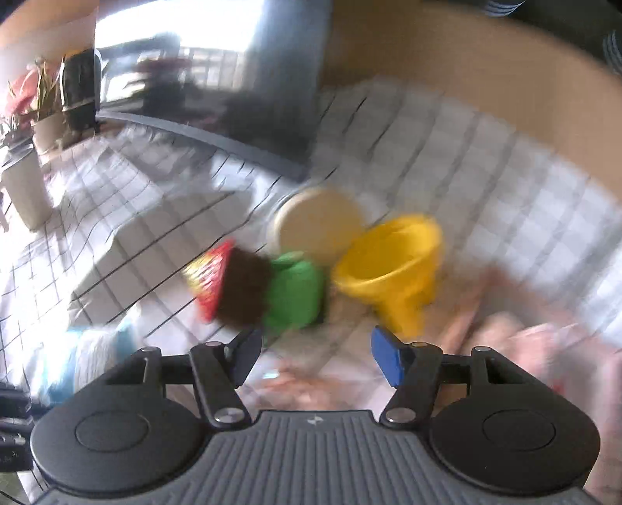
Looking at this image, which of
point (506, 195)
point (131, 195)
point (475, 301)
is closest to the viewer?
point (475, 301)

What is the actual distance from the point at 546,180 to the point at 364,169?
0.742 ft

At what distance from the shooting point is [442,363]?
3.17 inches

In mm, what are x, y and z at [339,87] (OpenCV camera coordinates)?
(47, -255, 346)

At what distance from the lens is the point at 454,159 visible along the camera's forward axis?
0.961 ft

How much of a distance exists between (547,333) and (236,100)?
1.244ft

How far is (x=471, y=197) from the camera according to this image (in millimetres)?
293

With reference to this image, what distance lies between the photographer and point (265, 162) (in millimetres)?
316

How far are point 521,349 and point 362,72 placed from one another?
36.5 cm

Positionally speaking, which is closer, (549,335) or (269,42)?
(549,335)

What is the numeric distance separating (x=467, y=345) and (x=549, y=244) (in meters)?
0.187

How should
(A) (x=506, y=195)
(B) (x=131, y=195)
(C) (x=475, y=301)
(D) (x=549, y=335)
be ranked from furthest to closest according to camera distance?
(B) (x=131, y=195) → (A) (x=506, y=195) → (C) (x=475, y=301) → (D) (x=549, y=335)

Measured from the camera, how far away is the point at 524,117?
22.4 cm

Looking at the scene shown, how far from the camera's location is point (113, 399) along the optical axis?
57 mm

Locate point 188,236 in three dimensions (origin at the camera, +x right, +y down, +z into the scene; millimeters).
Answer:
(-130, -41, 307)

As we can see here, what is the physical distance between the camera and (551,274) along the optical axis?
255 mm

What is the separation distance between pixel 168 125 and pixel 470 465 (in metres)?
0.534

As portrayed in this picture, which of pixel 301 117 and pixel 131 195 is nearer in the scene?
pixel 301 117

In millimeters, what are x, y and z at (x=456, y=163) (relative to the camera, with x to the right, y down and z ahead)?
(175, -128, 293)

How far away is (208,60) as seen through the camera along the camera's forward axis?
0.959 feet

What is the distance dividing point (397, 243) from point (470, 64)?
0.237 metres

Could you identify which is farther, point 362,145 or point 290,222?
point 362,145

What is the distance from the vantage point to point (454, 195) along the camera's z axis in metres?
0.303
